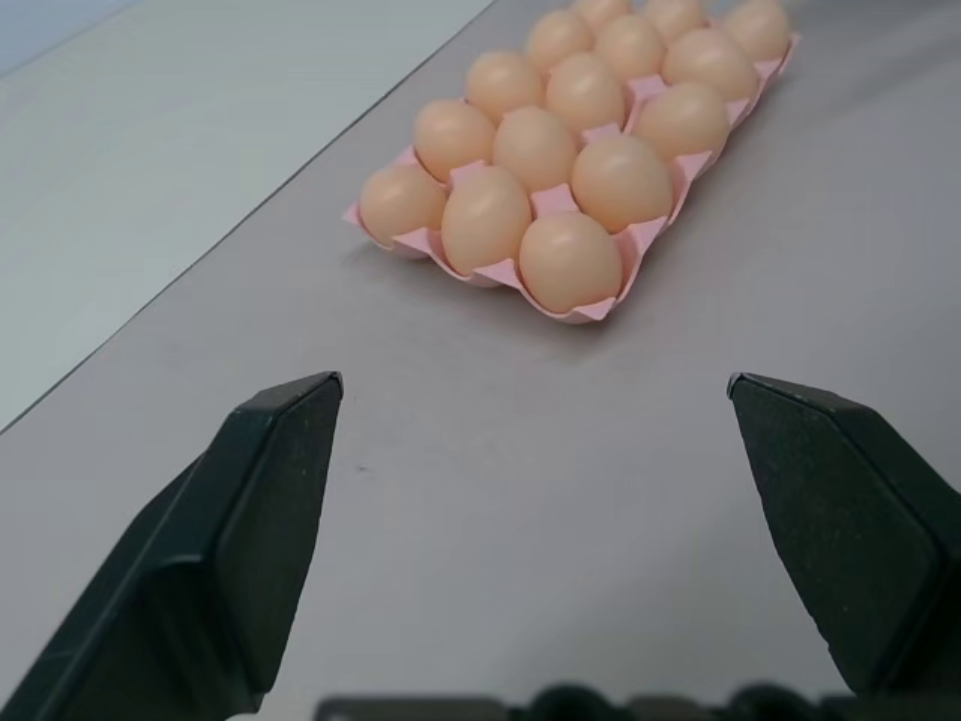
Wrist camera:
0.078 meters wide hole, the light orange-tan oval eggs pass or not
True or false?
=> true
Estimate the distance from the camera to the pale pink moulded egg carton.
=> 0.229 meters
